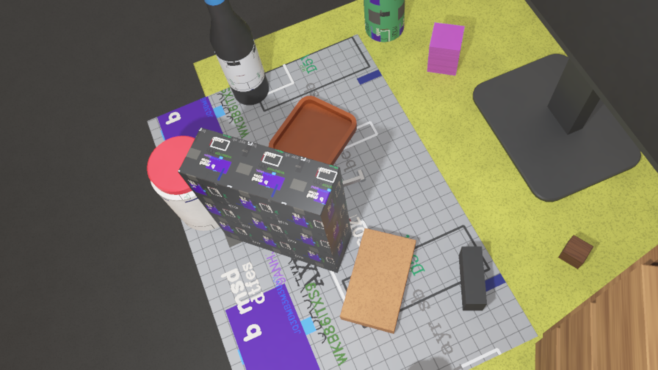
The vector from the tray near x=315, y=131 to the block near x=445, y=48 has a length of 23.3 centimeters.
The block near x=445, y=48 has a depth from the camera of 85.7 centimeters.
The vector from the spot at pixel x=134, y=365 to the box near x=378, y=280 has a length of 99.8 centimeters.
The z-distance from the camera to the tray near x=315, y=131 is 88.8 centimeters.
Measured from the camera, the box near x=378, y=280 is 75.9 centimeters away.
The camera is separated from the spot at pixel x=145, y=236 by 164.8 centimeters.
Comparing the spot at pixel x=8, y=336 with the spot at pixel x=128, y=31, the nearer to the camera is the spot at pixel x=8, y=336.
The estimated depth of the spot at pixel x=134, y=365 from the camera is 149.3 centimeters.
